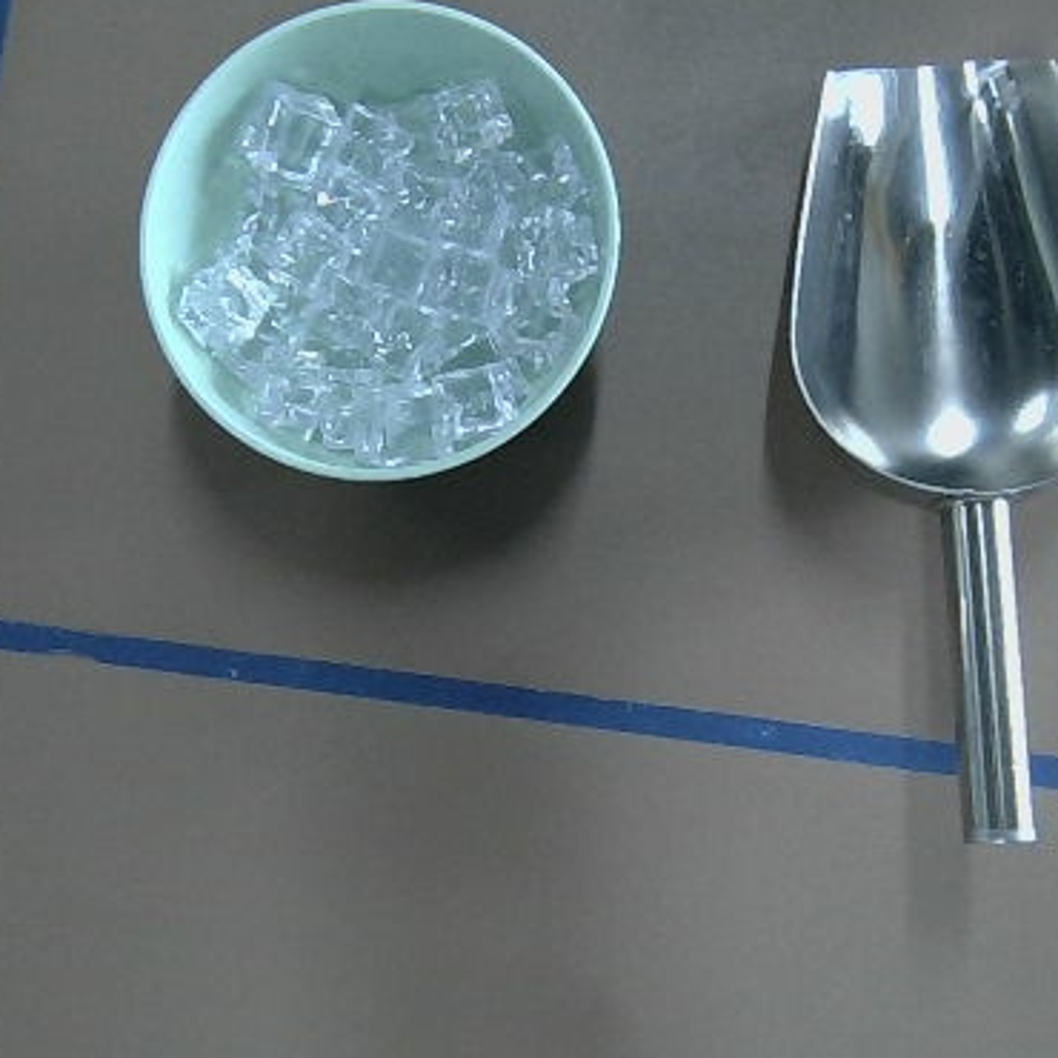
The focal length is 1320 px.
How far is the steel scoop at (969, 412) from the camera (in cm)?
39.7
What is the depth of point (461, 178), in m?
0.387
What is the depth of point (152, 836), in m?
0.425
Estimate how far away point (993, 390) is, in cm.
38.5
